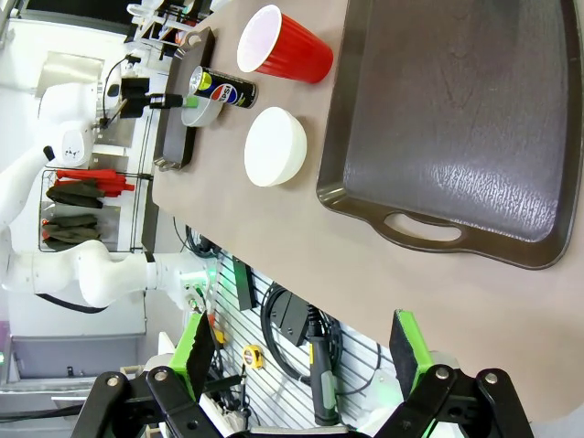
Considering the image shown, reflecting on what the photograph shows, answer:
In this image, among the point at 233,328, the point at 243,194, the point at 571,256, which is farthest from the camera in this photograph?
the point at 233,328

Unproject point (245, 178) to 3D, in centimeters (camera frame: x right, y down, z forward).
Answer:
(-8.3, -7.2, 58.8)

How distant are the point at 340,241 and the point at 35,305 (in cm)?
503.4

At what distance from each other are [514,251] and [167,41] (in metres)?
3.580

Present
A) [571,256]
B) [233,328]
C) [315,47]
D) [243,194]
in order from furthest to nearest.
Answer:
[233,328] → [243,194] → [315,47] → [571,256]

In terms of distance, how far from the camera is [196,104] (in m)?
0.679

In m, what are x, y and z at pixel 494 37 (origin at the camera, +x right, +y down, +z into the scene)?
(0.196, -0.178, 0.247)

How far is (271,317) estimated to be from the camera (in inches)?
28.99

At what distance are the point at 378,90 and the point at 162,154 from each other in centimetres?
80.5

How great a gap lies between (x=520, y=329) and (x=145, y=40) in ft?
12.620

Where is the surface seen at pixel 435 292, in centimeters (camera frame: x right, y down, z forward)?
(14.1, 7.2, 30.1)

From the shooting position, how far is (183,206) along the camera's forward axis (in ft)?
2.708

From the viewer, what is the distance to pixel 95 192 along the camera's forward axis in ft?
12.022

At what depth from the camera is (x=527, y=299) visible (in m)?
0.227

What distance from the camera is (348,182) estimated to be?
39.6 centimetres

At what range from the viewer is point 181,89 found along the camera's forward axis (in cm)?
91.0

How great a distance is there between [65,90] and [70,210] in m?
3.968

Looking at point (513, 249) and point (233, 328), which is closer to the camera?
point (513, 249)

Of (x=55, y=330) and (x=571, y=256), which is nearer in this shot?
(x=571, y=256)

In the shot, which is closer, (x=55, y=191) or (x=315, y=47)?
(x=315, y=47)

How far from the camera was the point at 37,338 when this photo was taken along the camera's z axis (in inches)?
144.91

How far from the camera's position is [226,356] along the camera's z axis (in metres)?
0.914

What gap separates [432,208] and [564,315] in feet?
0.540
